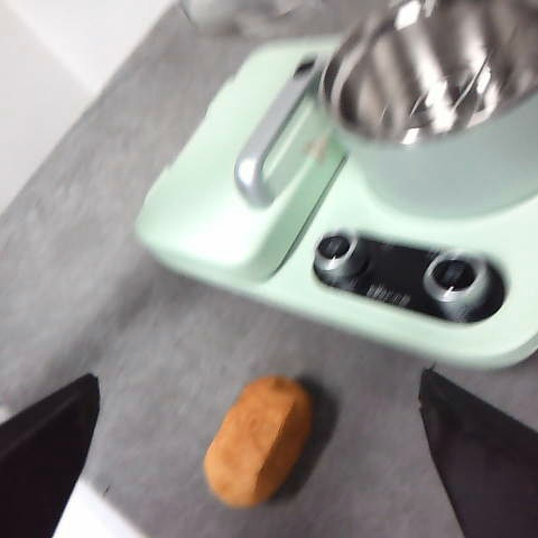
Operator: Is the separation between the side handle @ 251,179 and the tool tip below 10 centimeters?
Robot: no
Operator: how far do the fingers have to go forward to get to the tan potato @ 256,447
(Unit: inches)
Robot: ~6.5 inches
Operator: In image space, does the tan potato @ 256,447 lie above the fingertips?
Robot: no
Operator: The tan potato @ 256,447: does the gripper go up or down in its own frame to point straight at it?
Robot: down
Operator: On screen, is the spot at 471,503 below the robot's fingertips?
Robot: yes
